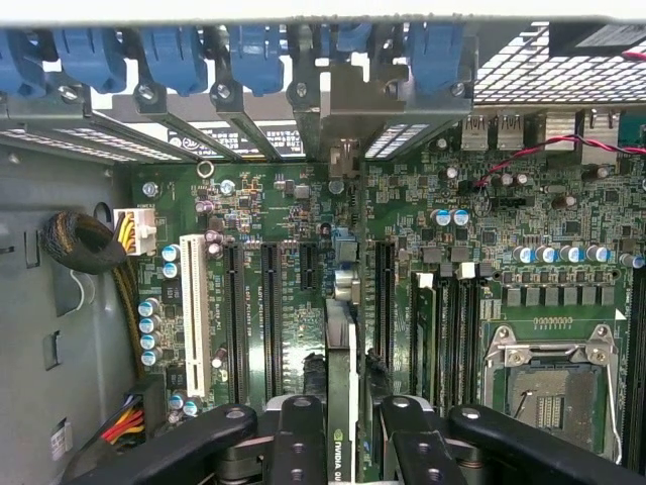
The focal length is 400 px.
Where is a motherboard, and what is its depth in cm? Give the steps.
Pixel: (482, 293)
Edge pixels: (146, 327), (632, 290)
Size in the image = √((632 − 146)² + (327 − 290)²) = 487 px
Actual size ≈ 26.9 cm
Depth = focal length × actual size / size in the image = 400 × 26.9 / 487 = 22.1 cm
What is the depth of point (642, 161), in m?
0.21
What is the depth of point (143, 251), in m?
0.20
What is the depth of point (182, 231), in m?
0.21
